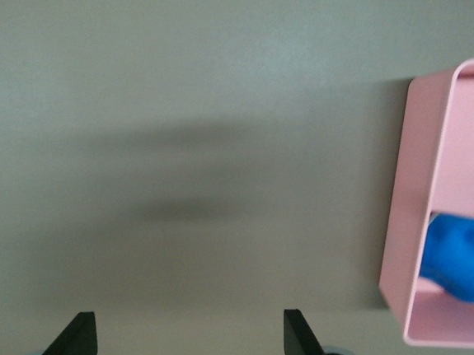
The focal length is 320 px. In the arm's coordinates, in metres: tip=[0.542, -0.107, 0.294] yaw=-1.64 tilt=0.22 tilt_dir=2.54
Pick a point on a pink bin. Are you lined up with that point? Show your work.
Pink bin: pixel (434, 176)
Going straight down, the gripper lands at: (226, 178)
Error right in the picture ≈ 0.220 m
Error up in the picture ≈ 0.028 m
Picture right, in the arm's axes = (cos(yaw), sin(yaw)) = (cos(-1.64), sin(-1.64)) = (-0.069, -0.998)
Picture up, in the arm's axes = (-sin(yaw), cos(yaw)) = (0.998, -0.069)
Move = error right × picture right + error up × picture up = 0.220 × (-0.069, -0.998) + 0.028 × (0.998, -0.069) = (0.013, -0.221) m
Goal = tip + move = (0.542, -0.107) + (0.013, -0.221) = (0.555, -0.328) m
Distance to move = √(0.013² + (-0.221)²) = 0.221 m
Lined up (within 0.02 m)? 0.221 ≥ 0.02, so no
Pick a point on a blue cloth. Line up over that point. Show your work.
Blue cloth: pixel (447, 263)
Going straight down, the gripper lands at: (226, 178)
Error right in the picture ≈ 0.284 m
Error up in the picture ≈ -0.097 m
Picture right, in the arm's axes = (cos(yaw), sin(yaw)) = (cos(-1.64), sin(-1.64)) = (-0.069, -0.998)
Picture up, in the arm's axes = (-sin(yaw), cos(yaw)) = (0.998, -0.069)
Move = error right × picture right + error up × picture up = 0.284 × (-0.069, -0.998) + (-0.097) × (0.998, -0.069) = (-0.116, -0.277) m
Goal = tip + move = (0.542, -0.107) + (-0.116, -0.277) = (0.426, -0.384) m
Distance to move = √((-0.116)² + (-0.277)²) = 0.300 m
Lined up before moving (within 0.02 m)? 0.300 ≥ 0.02, so no
